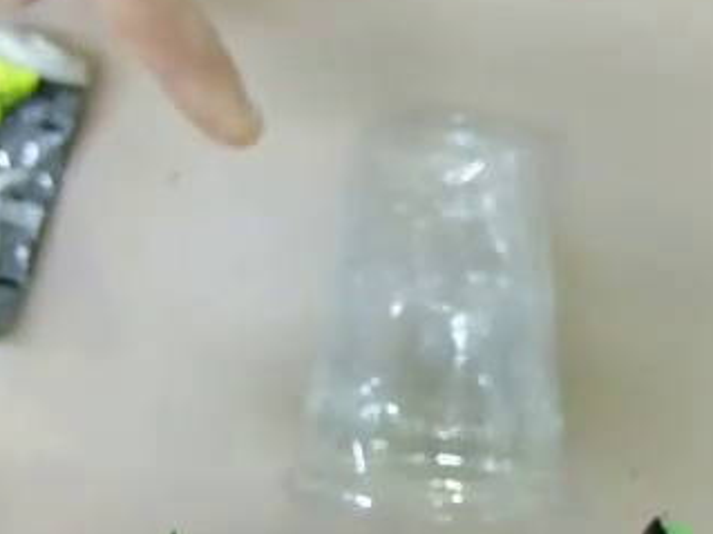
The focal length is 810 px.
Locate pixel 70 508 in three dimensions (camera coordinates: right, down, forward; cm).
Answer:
(-11.0, 9.1, 29.0)

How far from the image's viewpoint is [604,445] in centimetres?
27.4

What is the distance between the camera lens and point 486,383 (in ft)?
0.902

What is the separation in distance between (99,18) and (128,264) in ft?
0.292

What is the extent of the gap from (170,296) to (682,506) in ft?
0.655

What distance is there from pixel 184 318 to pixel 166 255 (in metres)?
0.023

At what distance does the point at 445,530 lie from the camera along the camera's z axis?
280mm

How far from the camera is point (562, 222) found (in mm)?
269

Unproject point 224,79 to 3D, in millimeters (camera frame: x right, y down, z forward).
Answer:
(-26, -38, 161)

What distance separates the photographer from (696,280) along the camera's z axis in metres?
0.267

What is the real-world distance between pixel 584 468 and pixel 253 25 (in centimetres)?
19.2

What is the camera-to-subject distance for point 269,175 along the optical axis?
0.900 ft

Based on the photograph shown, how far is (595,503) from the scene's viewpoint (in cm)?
27.6

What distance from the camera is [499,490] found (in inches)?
10.93

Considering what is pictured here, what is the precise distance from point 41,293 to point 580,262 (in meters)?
0.191

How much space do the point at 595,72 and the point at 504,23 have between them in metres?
0.035

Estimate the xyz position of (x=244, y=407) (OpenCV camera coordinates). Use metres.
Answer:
(-0.039, 0.049, 0.281)

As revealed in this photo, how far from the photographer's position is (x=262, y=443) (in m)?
0.282
